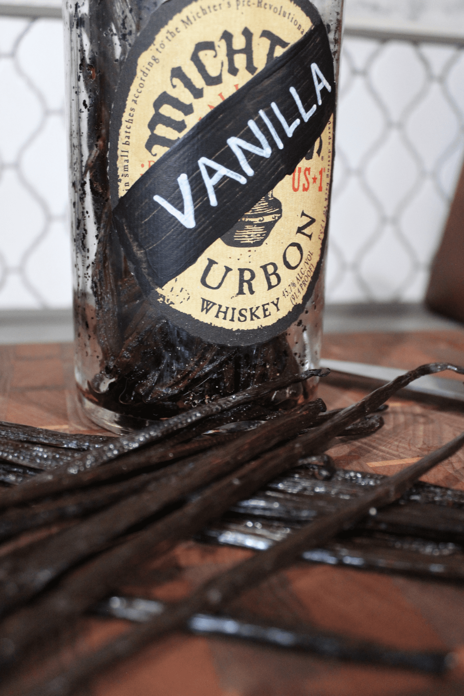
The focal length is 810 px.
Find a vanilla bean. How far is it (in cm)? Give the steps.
Position in the image: (283, 635)
Edges: (99, 605), (447, 663)
Apparent span = √((447 - 99)² + (663 - 605)²) = 353 px
Real span ≈ 8.5 cm
Distance from the camera = focal length · real span / apparent span = 810 · 8.5 / 353 = 19.5 cm
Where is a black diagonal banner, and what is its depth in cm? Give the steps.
Position in the image: (224, 165)
Edges: (132, 263), (330, 54)
Apparent span = √((330 - 132)² + (263 - 54)²) = 288 px
Real span ≈ 10.0 cm
Distance from the camera = focal length · real span / apparent span = 810 · 10.0 / 288 = 28.1 cm
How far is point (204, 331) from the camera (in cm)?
29.1
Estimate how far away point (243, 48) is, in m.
0.269
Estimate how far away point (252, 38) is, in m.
0.269
